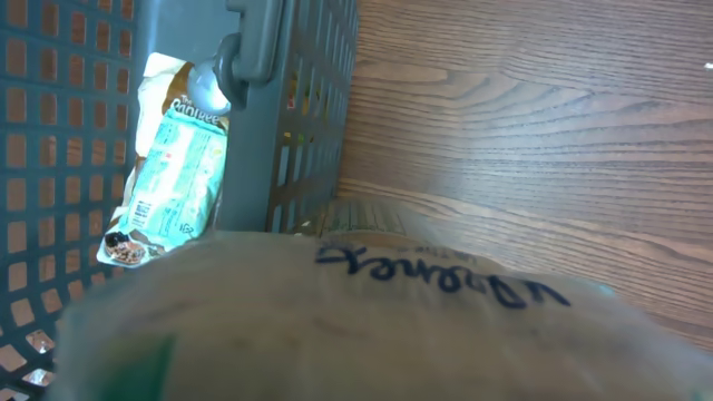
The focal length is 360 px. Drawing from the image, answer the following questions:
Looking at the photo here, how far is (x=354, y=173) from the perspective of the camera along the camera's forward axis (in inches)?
15.15

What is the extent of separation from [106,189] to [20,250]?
0.087 metres

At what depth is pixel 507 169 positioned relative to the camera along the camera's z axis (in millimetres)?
354

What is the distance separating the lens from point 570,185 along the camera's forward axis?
13.58 inches

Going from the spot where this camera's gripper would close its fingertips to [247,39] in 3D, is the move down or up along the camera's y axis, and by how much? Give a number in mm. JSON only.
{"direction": "up", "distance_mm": 78}

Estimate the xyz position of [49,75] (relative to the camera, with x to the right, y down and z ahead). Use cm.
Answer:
(-25.5, -10.5, 29.6)

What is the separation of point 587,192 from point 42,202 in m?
0.494

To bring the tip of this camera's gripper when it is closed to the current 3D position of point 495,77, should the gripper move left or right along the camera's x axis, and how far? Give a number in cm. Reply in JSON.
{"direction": "right", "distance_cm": 13.3}

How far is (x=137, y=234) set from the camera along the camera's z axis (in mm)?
349

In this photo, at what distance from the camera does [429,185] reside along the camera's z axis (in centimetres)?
37.1

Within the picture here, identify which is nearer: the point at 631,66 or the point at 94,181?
the point at 631,66

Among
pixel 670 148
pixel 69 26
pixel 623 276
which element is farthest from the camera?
pixel 623 276

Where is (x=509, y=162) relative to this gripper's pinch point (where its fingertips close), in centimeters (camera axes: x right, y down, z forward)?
(14.9, -7.2, 25.8)

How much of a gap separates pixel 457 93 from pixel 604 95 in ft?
0.432

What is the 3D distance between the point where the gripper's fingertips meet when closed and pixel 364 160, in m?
0.296

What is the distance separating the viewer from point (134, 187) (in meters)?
0.338

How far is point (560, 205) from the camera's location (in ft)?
1.145

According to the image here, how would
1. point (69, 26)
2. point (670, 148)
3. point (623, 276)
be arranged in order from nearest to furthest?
1. point (69, 26)
2. point (670, 148)
3. point (623, 276)

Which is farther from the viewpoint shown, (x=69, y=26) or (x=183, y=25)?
(x=183, y=25)

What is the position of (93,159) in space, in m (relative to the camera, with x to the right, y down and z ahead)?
(-0.255, -0.040, 0.346)

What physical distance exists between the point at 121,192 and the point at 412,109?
0.318 metres

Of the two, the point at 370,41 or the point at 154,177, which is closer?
the point at 154,177

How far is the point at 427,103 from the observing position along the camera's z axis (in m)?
0.361

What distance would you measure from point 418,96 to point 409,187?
0.092 m

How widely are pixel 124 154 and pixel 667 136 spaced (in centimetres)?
52.7

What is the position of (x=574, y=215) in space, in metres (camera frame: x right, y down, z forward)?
(0.209, 0.013, 0.348)

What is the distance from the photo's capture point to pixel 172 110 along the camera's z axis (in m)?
0.349
